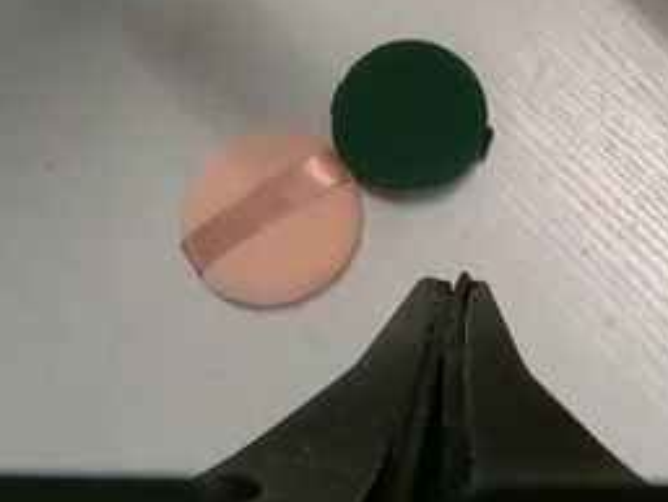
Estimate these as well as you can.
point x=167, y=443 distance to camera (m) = 0.341
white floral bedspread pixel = no white floral bedspread visible
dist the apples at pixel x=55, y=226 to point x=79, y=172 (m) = not in the image
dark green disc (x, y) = x=411, y=115
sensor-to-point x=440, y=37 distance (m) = 0.340
